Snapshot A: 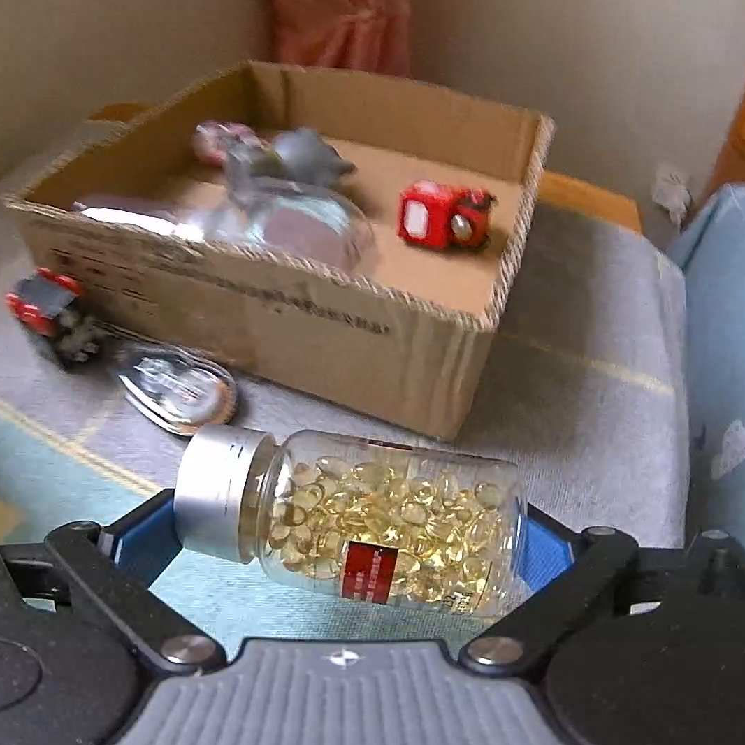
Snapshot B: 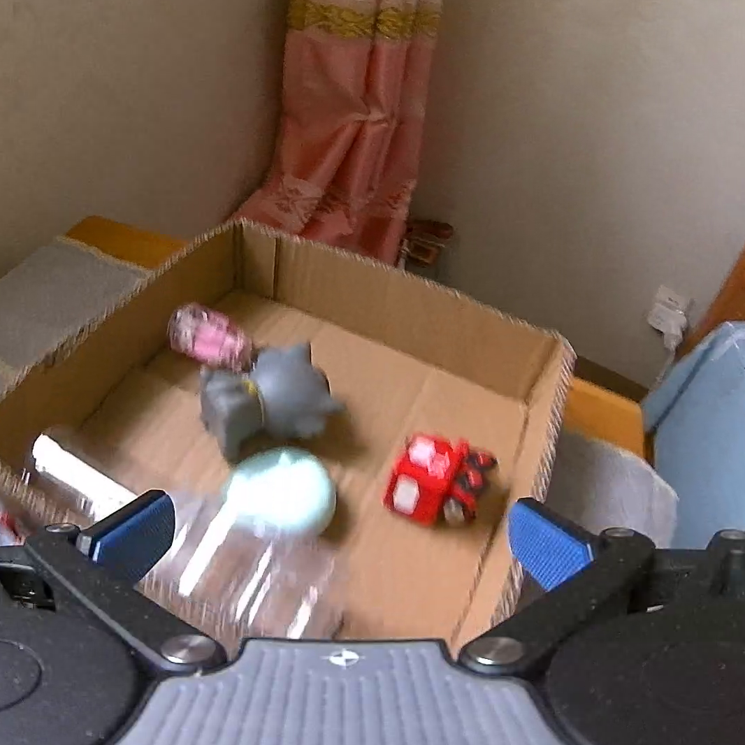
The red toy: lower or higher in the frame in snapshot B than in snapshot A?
lower
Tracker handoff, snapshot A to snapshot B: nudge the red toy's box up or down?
down
